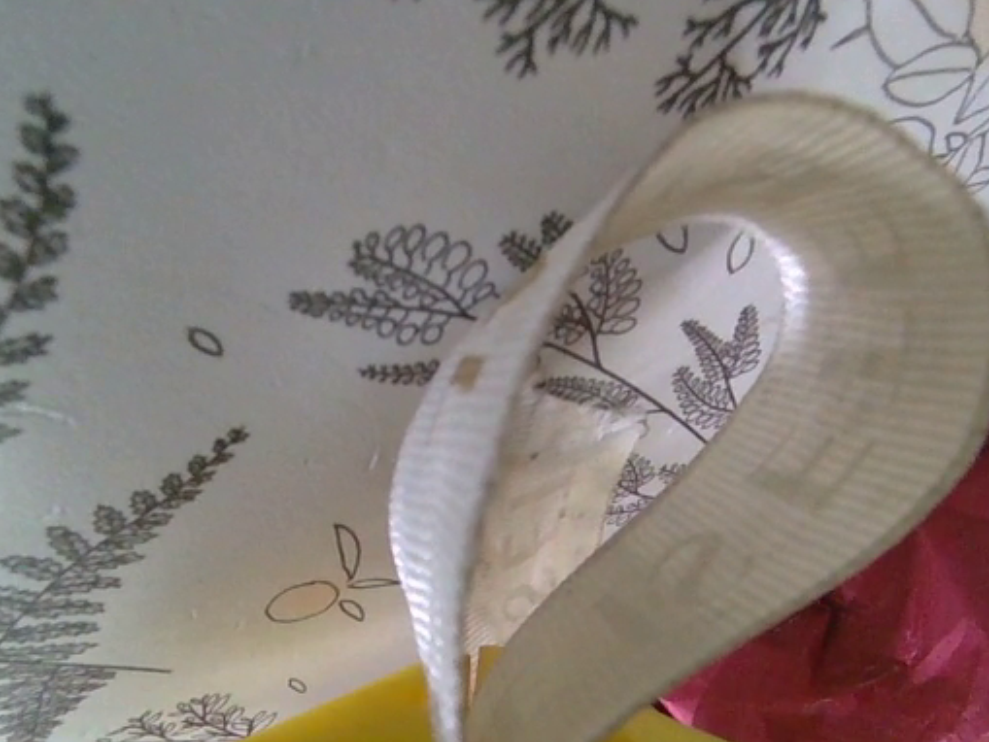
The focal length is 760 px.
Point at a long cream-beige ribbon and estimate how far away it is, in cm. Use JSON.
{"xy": [863, 418], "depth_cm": 6.5}
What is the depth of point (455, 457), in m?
0.066
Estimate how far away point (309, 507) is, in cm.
7.2
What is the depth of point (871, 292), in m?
0.067
